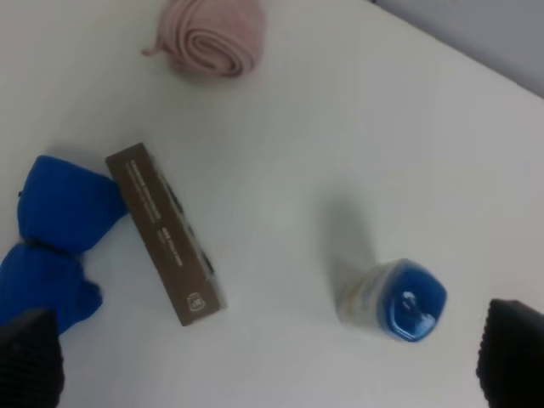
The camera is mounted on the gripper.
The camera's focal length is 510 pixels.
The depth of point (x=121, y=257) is 0.465 meters.
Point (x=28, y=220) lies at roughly 0.416 meters from the camera.
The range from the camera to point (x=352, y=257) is 0.476 meters.
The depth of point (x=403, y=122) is 0.508 meters.
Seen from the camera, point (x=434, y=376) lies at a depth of 0.459 meters.
